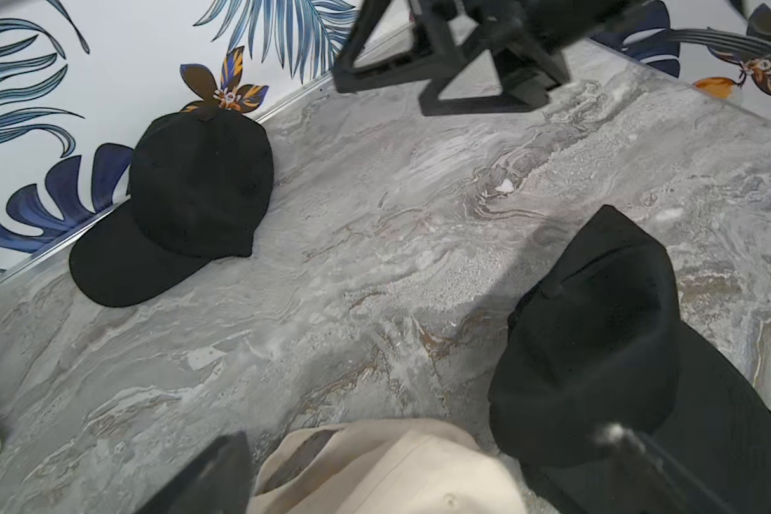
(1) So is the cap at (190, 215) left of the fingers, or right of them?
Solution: left
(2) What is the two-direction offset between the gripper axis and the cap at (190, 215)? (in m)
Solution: left 0.250, down 0.107
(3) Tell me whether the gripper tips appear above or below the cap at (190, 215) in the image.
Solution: below
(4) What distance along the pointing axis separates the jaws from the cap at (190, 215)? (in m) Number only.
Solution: 0.333
